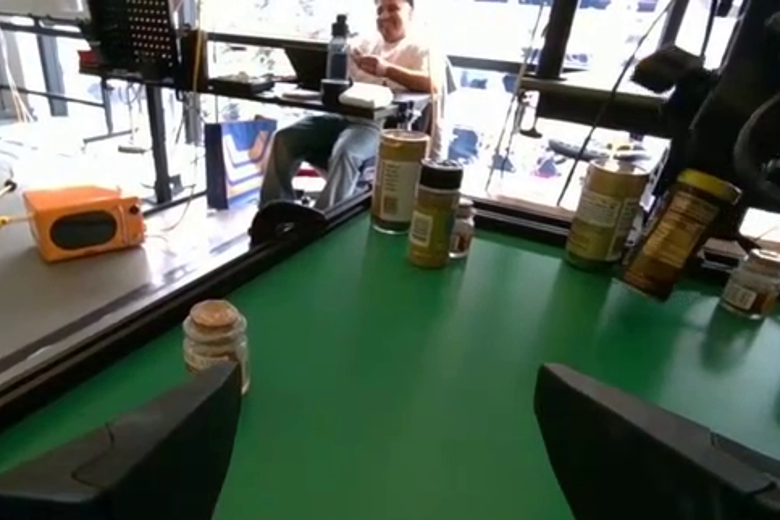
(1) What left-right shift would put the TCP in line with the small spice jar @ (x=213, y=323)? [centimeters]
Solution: 8.9 left
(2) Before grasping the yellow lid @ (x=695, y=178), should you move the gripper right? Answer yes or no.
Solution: yes
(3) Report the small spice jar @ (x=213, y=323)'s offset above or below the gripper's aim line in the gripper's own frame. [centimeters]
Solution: 7.0 down
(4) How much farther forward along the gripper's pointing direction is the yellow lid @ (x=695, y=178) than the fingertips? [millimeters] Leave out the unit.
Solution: 321
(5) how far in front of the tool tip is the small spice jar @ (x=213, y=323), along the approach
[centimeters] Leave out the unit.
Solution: 19.8
